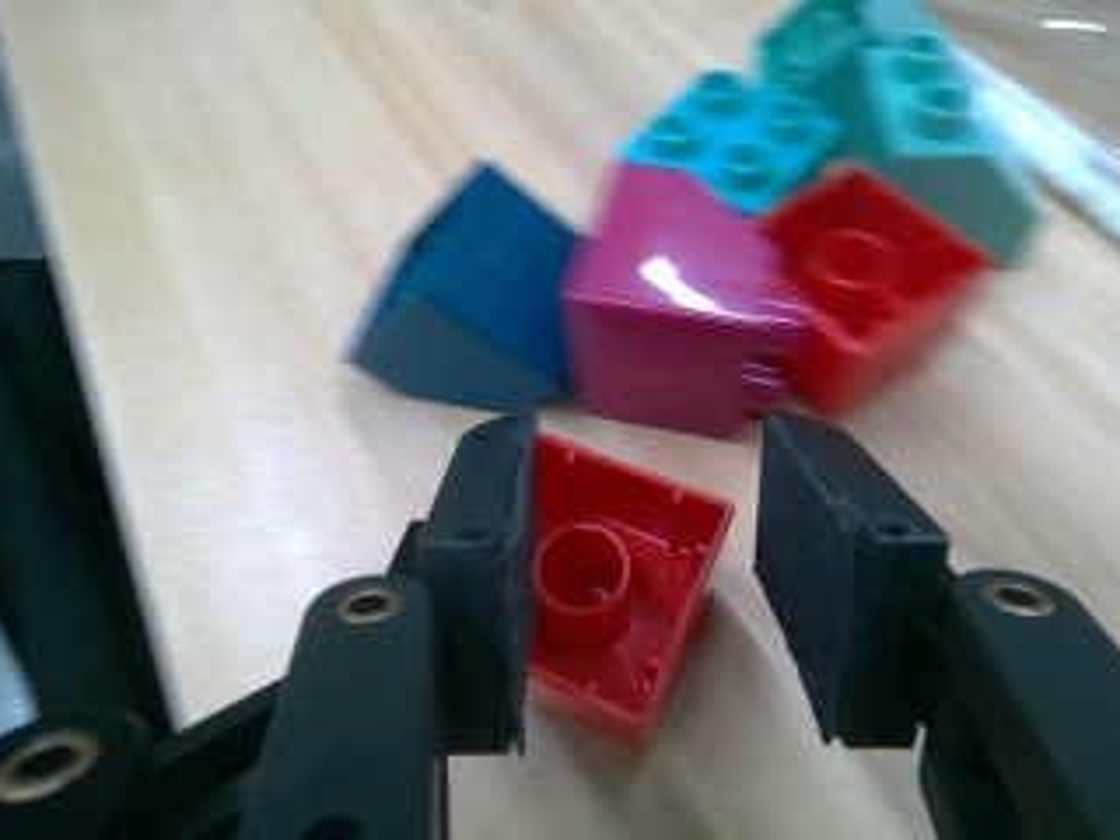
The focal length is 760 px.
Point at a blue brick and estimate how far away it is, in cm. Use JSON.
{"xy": [460, 330], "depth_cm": 12.0}
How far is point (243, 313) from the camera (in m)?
0.157
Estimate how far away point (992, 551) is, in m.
0.121
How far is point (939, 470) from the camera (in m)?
0.129
